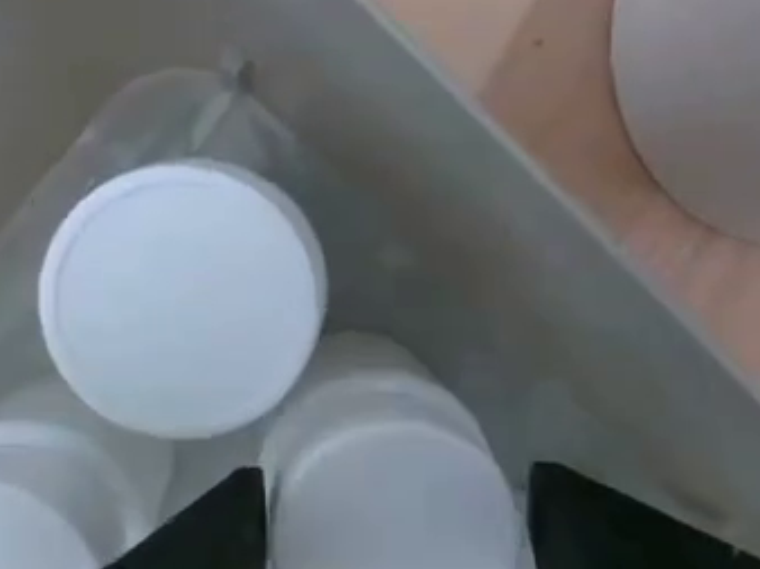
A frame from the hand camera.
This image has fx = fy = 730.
quick one: wrist camera frame, up or down for the fingers to point at the round cap at pixel (181,275)
Answer:
up
Say whether the arm needs to shift left or right to align with the round cap at pixel (181,275).
Answer:
left
